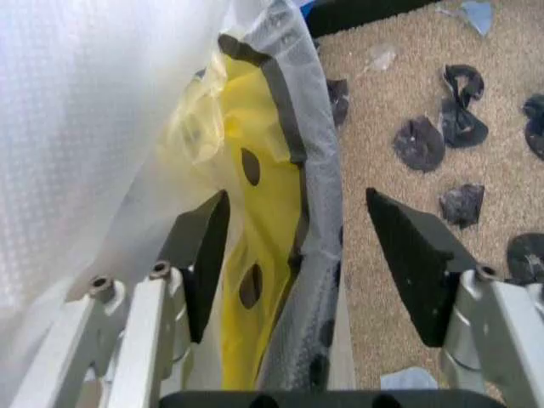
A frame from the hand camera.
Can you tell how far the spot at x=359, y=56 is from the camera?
16.4 inches
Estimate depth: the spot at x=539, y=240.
12.2 inches
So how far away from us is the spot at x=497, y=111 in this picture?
14.3 inches
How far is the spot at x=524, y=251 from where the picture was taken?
12.1 inches
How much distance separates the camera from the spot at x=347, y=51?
16.6 inches
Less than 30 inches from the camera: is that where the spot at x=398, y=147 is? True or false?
True
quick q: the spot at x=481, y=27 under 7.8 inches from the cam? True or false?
False
